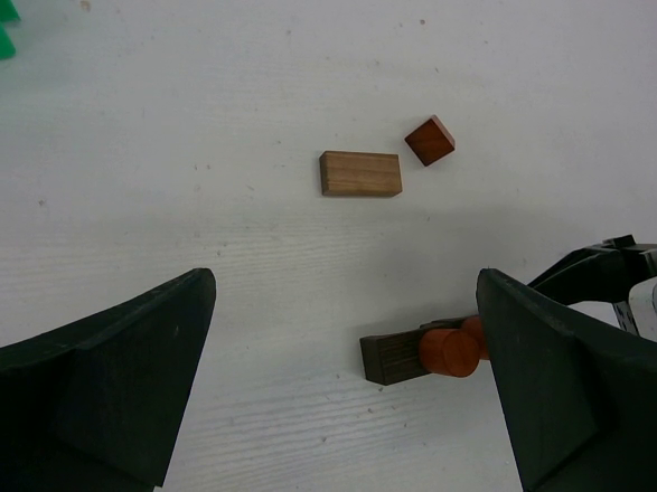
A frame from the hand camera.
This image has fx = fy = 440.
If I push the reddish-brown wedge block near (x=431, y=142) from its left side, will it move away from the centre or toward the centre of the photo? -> away from the centre
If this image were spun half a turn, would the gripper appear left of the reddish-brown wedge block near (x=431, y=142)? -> no
